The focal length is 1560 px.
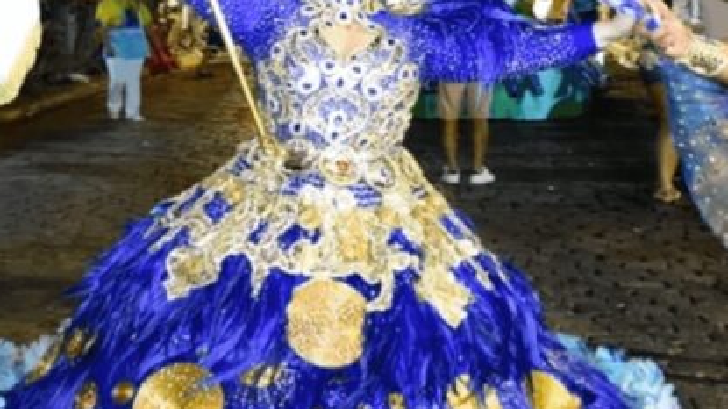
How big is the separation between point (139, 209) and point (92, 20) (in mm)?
13309

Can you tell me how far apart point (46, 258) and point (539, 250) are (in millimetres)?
2982

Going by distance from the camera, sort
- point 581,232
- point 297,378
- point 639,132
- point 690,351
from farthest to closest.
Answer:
point 639,132
point 581,232
point 690,351
point 297,378

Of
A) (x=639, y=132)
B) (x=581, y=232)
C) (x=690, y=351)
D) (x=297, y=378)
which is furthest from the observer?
(x=639, y=132)

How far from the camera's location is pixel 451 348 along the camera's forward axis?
4551mm

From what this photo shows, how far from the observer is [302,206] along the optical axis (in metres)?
4.69

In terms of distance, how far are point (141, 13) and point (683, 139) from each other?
46.8ft

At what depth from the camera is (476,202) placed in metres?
11.6

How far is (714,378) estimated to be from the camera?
6653 mm

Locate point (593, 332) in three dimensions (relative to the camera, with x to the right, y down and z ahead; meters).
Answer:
(1.11, 0.62, 7.52)

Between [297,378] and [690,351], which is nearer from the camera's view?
[297,378]

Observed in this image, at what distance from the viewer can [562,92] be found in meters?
18.4

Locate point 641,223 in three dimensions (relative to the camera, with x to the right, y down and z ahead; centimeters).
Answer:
(190, 14, 1066)

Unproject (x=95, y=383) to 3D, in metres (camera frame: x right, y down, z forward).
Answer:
(-0.76, 0.50, 4.59)

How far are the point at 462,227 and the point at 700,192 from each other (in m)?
0.83

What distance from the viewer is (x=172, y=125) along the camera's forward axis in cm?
1781

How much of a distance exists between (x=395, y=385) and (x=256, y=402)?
1.26 ft

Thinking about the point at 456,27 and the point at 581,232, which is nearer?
the point at 456,27

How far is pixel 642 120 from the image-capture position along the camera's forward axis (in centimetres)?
1804

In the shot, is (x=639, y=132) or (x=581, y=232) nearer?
(x=581, y=232)

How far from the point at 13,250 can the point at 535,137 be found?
7.48 metres

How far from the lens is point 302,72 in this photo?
4735 mm

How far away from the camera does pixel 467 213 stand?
439 inches
